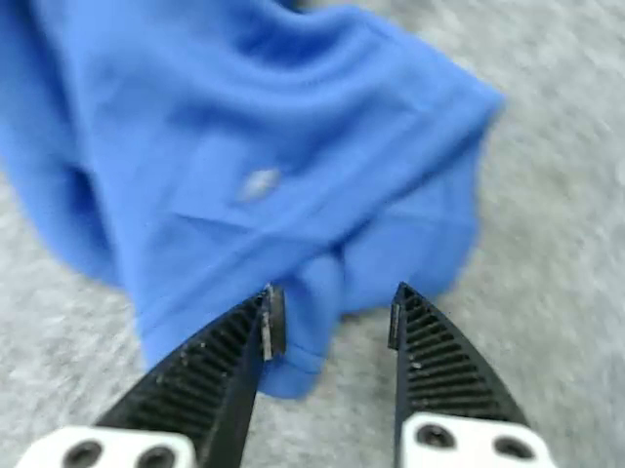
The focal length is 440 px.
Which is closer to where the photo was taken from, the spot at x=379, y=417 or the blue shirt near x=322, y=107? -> The blue shirt near x=322, y=107 is nearer.
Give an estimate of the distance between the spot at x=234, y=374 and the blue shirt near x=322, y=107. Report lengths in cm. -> Straight line: 6.9 centimeters.
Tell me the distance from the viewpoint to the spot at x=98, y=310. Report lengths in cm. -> Approximately 13.7 centimeters.
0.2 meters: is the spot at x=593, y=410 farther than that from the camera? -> nope
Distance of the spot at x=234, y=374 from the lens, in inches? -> 3.7 inches, roughly.
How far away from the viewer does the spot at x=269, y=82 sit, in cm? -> I'd say 11.5 centimeters.
